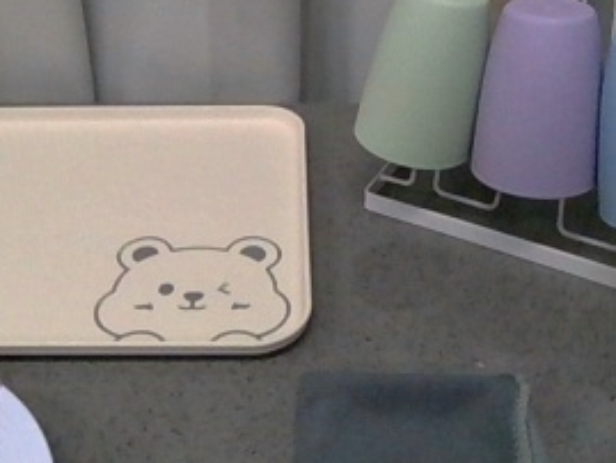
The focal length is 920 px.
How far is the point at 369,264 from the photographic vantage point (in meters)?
0.598

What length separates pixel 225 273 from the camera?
1.922 ft

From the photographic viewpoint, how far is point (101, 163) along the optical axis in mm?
694

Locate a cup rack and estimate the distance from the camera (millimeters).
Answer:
(543,241), 605 millimeters

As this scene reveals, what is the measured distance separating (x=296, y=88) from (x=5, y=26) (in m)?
0.245

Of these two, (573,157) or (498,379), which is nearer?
(498,379)

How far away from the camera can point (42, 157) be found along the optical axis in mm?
702

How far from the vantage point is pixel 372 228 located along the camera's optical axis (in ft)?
2.073

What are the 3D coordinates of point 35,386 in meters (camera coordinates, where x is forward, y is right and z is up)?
(0.507, -0.150, -0.084)

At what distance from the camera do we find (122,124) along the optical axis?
0.744 meters

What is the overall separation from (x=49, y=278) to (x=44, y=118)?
21.6 centimetres

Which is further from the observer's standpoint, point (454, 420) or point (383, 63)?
point (383, 63)

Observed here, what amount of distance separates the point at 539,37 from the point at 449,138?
8.8 cm

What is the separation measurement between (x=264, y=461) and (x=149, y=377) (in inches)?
3.45

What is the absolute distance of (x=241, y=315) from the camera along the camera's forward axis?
553 mm

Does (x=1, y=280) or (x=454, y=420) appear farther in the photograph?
(x=1, y=280)

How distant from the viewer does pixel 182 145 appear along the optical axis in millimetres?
718

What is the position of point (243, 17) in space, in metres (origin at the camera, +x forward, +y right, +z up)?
(0.725, -0.052, 0.174)
